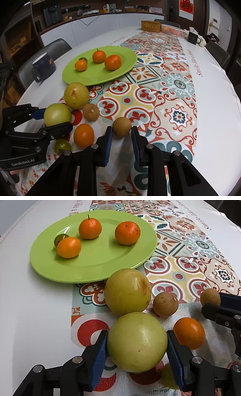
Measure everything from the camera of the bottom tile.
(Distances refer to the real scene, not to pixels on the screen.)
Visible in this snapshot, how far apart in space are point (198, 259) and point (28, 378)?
0.914ft

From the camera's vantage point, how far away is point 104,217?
0.270 metres

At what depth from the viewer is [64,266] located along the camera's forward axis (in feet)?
0.614

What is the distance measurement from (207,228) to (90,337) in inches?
15.87

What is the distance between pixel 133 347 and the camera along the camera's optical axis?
0.090 metres

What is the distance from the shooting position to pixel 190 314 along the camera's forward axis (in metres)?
0.159

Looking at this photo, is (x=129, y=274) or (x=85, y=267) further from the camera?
(x=85, y=267)

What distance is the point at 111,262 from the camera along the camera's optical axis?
0.189 meters

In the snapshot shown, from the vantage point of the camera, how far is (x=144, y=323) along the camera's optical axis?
9.9 cm

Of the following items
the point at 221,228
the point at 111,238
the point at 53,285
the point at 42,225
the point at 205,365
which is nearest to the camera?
the point at 205,365

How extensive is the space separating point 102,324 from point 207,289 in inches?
5.18

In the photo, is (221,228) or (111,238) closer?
(111,238)

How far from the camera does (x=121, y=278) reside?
12.9 cm

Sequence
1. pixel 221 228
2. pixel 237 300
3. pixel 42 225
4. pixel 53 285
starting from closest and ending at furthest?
pixel 237 300, pixel 53 285, pixel 42 225, pixel 221 228

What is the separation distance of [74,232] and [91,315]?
184 millimetres

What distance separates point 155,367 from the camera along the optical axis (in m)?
0.125

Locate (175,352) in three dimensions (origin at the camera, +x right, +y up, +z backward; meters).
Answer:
(0.036, -0.037, -0.084)

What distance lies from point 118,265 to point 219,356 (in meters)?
0.172

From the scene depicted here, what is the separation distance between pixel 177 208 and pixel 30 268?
0.464 meters

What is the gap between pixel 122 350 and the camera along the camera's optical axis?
91 millimetres

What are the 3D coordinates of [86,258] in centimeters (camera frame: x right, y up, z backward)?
(-5.2, 6.1, -20.5)

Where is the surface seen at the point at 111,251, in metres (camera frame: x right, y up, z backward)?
(-0.016, 0.074, -0.215)

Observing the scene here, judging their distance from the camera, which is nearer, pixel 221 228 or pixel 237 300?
pixel 237 300
